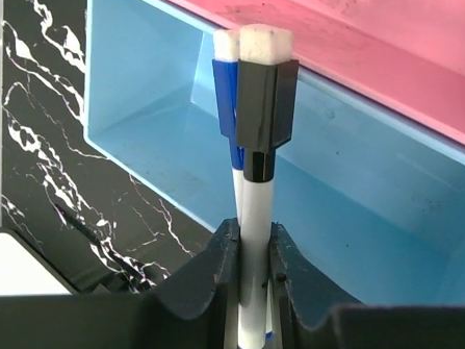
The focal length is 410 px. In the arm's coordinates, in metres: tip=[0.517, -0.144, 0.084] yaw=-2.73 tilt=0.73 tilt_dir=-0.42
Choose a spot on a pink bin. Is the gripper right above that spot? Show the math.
Pink bin: at (459, 25)
Spot straight below the gripper: (320, 184)
Error right in the picture ≈ 0.050 m
Error up in the picture ≈ 0.072 m
Picture right, in the arm's axes = (cos(yaw), sin(yaw)) = (cos(-2.73), sin(-2.73)) = (-0.916, -0.400)
Picture up, in the arm's axes = (-sin(yaw), cos(yaw)) = (0.400, -0.916)
Move = error right × picture right + error up × picture up = 0.050 × (-0.916, -0.400) + 0.072 × (0.400, -0.916) = (-0.017, -0.086) m
Target = tip + move = (0.517, -0.144) + (-0.017, -0.086) = (0.500, -0.230) m
Distance to move = √((-0.017)² + (-0.086)²) = 0.088 m
Lined up (within 0.02 m)? 0.088 ≥ 0.02, so no
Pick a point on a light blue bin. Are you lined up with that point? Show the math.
Light blue bin: at (403, 215)
Spot straight below the gripper: (320, 184)
Error right in the picture ≈ 0.038 m
Error up in the picture ≈ -0.010 m
Picture right, in the arm's axes = (cos(yaw), sin(yaw)) = (cos(-2.73), sin(-2.73)) = (-0.916, -0.400)
Picture up, in the arm's axes = (-sin(yaw), cos(yaw)) = (0.400, -0.916)
Move = error right × picture right + error up × picture up = 0.038 × (-0.916, -0.400) + (-0.010) × (0.400, -0.916) = (-0.039, -0.006) m
Target = tip + move = (0.517, -0.144) + (-0.039, -0.006) = (0.478, -0.150) m
Distance to move = √((-0.039)² + (-0.006)²) = 0.039 m
Lined up (within 0.02 m)? 0.039 ≥ 0.02, so no
